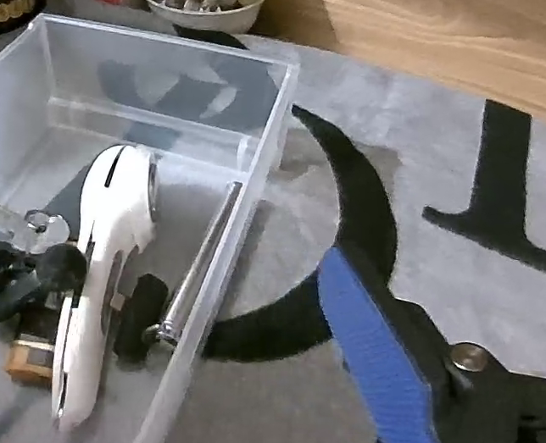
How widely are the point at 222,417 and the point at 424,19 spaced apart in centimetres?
35.7

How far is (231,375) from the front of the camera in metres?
0.233

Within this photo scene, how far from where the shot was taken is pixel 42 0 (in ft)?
1.191

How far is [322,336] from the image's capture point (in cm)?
25.3

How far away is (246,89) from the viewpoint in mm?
287

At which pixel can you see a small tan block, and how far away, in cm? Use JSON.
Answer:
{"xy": [30, 357], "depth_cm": 20.7}

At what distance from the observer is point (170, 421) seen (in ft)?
0.700

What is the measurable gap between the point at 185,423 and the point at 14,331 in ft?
0.300

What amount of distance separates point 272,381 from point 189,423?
4.2 cm

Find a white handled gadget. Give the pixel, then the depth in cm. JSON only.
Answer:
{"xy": [106, 277], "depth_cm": 22.2}

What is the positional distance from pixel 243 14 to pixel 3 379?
1.034ft

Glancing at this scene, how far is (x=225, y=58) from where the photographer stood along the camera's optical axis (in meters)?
0.275

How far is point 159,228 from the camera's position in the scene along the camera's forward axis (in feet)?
0.929

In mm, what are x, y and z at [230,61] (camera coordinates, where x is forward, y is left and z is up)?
(276, 22, 87)

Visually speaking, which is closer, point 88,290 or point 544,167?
point 88,290

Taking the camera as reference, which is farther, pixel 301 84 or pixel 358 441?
pixel 301 84

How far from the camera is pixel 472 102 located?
39.0cm

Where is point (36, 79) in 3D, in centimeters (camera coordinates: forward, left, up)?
(28.9, 14.4, 8.6)

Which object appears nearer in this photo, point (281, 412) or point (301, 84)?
point (281, 412)
